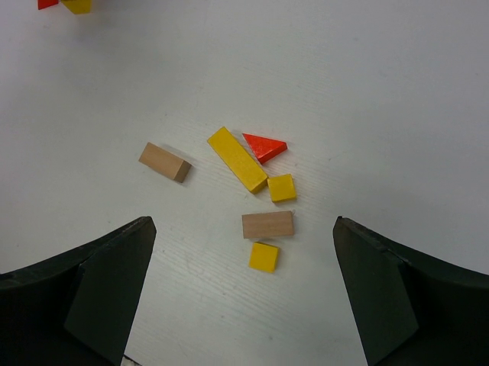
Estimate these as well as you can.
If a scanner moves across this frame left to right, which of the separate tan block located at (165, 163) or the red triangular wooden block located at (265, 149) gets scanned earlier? the separate tan block
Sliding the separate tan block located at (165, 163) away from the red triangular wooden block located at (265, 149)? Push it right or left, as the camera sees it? left
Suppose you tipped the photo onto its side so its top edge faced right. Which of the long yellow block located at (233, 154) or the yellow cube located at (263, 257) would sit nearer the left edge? the yellow cube
